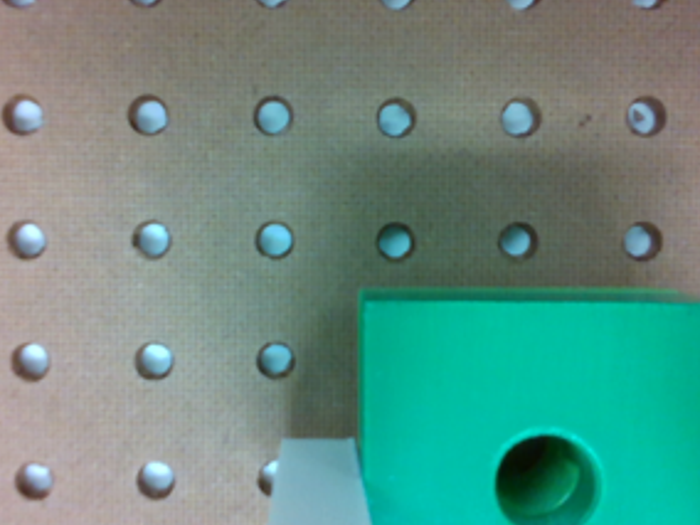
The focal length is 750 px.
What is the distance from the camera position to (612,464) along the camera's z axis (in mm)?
119

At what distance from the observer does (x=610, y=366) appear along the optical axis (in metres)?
0.118

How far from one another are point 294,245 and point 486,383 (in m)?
0.055

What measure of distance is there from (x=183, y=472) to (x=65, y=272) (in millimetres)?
48

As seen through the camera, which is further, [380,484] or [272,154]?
[272,154]

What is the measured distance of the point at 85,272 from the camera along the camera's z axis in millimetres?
156

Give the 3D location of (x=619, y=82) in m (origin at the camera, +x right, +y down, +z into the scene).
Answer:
(0.055, -0.036, 0.155)

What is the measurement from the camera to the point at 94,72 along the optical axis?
153 millimetres

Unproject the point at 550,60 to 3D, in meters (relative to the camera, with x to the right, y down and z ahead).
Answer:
(0.041, -0.041, 0.154)

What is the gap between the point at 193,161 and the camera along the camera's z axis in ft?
0.508

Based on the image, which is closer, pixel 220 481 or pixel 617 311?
pixel 617 311

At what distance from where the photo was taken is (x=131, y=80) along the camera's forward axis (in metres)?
0.154

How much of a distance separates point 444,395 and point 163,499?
0.074 meters

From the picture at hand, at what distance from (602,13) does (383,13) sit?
0.145ft

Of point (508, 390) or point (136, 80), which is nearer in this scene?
point (508, 390)

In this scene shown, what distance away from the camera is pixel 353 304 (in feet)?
0.516

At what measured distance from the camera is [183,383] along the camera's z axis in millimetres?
158

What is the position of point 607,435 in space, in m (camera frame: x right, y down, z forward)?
(0.040, 0.027, 0.119)

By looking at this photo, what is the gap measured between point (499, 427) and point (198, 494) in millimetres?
73

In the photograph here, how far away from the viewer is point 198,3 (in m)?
0.153

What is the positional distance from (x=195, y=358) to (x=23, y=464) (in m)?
0.043
